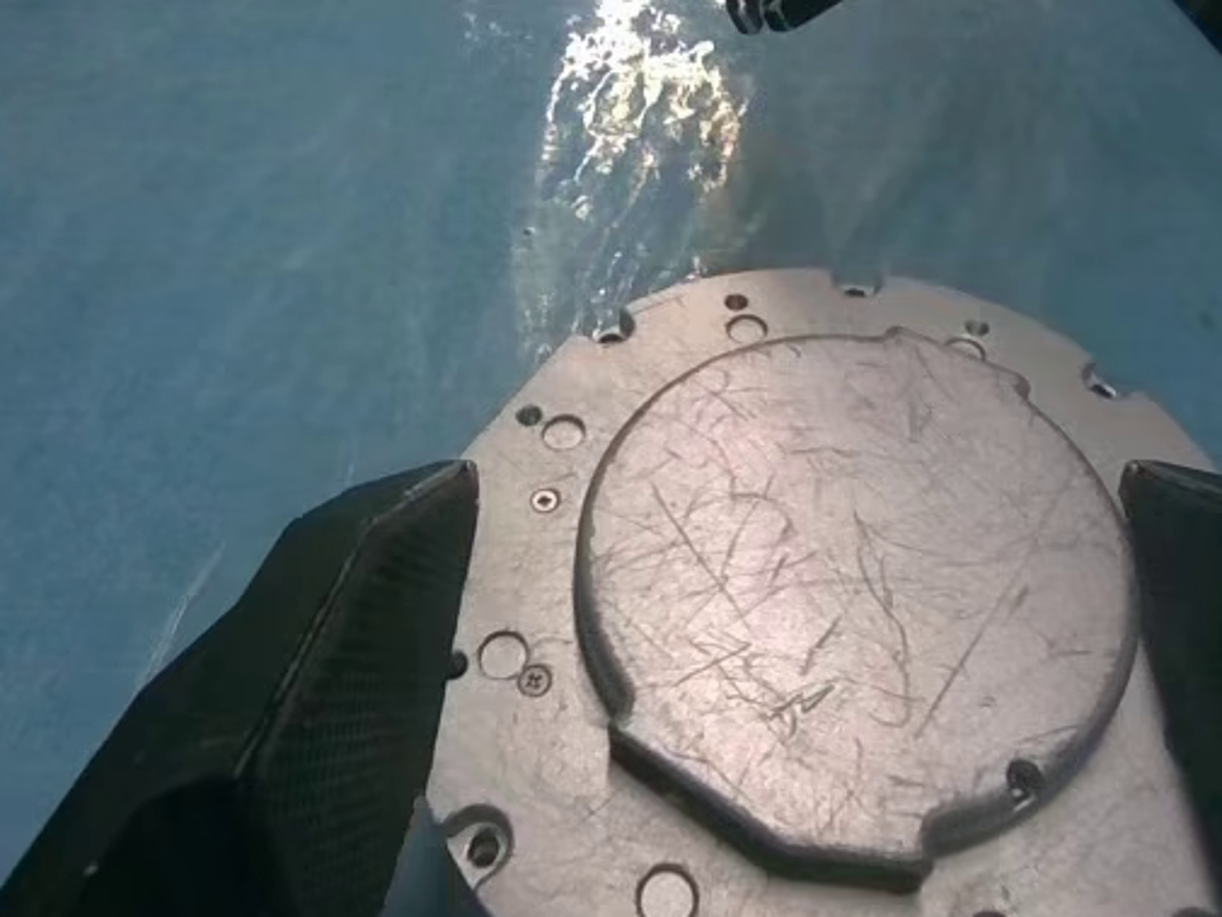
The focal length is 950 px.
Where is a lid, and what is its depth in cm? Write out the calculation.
Position in the image: (860, 593)
Endpoints: (618, 436), (1093, 749)
Apparent span = √((1093 − 618)² + (749 − 436)²) = 569 px
True span ≈ 5.6 cm
Depth = focal length × true span ÷ apparent span = 950 × 5.6 ÷ 569 = 9.3 cm
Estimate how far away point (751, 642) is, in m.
0.089
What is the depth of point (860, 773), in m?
0.083
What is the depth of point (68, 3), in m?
0.263
